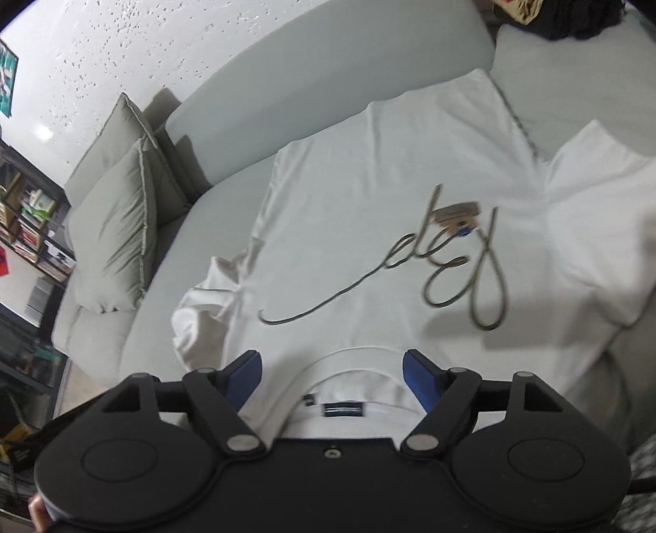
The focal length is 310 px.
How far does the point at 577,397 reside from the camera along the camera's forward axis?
5.71 inches

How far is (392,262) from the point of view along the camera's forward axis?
0.956 ft

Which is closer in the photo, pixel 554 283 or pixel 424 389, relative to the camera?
pixel 424 389

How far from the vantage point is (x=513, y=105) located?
32.2 centimetres

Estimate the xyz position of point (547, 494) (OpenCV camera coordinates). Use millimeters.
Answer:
(38, 38, 35)

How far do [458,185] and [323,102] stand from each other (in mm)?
387

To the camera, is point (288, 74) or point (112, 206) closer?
point (288, 74)

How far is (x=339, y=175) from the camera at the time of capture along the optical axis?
0.443 metres

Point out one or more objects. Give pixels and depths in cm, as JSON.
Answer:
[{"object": "white T-shirt", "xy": [389, 230], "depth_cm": 32.2}]

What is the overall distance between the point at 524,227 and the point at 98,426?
29.9 cm

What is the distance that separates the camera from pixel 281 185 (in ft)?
1.693

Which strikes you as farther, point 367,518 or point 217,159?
point 217,159

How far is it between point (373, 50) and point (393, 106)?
5.11 inches

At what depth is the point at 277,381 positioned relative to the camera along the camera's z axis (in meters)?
0.277

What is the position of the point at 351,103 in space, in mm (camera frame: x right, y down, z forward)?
(33, -353, 526)

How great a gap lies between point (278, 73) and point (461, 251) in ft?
1.807

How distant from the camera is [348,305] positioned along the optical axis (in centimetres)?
28.8

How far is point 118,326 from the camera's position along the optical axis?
0.672 meters
